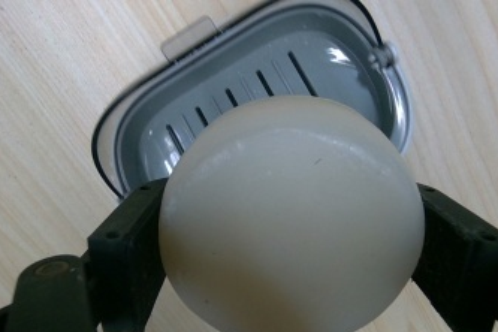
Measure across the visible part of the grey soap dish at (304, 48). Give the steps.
Real size ≈ 15.9 cm
Edge pixels: (105, 114), (397, 66)
Size in the image = sqrt((397 - 105)^2 + (114 - 66)^2) = 296 px
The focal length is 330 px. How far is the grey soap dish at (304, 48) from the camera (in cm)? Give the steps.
Depth = focal length * real size / size in the image = 330 * 15.9 / 296 = 17.7 cm
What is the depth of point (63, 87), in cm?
17.3
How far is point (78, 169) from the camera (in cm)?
18.6
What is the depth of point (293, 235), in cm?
7.3
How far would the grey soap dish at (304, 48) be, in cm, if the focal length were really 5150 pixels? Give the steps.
Depth = focal length * real size / size in the image = 5150 * 15.9 / 296 = 276.6 cm
